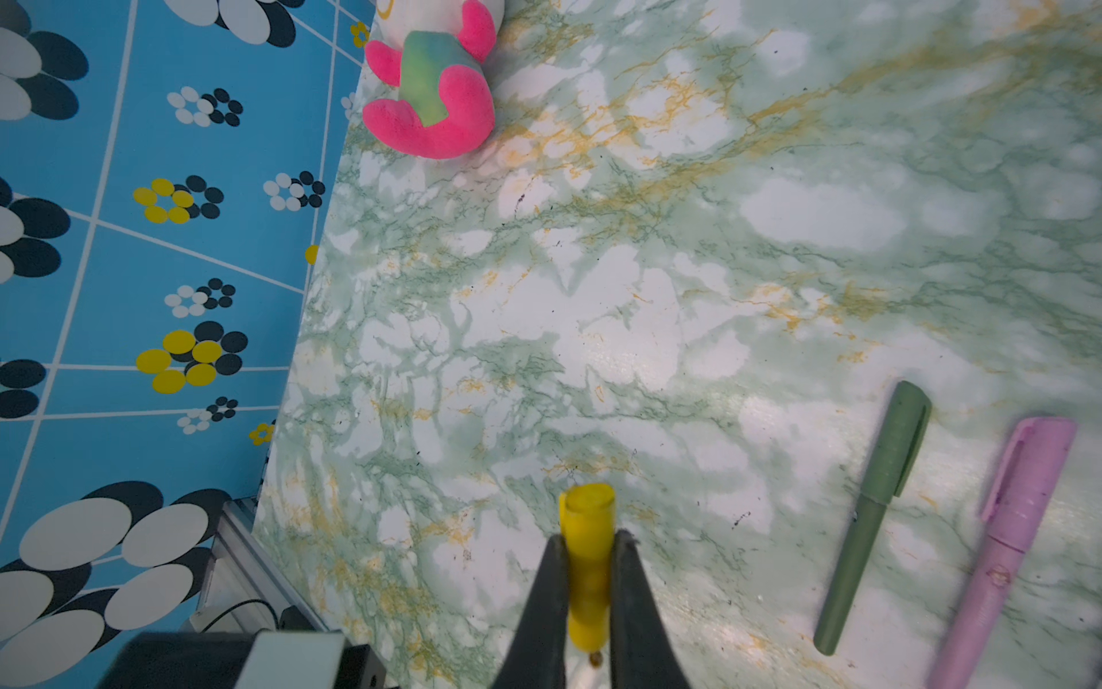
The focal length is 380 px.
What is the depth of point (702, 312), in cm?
25.5
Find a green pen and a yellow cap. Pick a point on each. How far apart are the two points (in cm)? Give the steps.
Green pen: at (908, 407), depth: about 19.0 cm
Yellow cap: at (587, 503), depth: about 8.6 cm
Offset in the image plane: about 16.0 cm
Depth offset = 19.0 - 8.6 = 10.4 cm
Total distance = sqrt(offset in the image plane^2 + depth offset^2) = sqrt(16.0^2 + 10.4^2) = 19.1 cm
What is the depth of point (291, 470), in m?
0.474
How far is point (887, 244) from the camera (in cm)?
21.1
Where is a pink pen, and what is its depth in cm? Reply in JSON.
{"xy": [1035, 455], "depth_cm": 16.9}
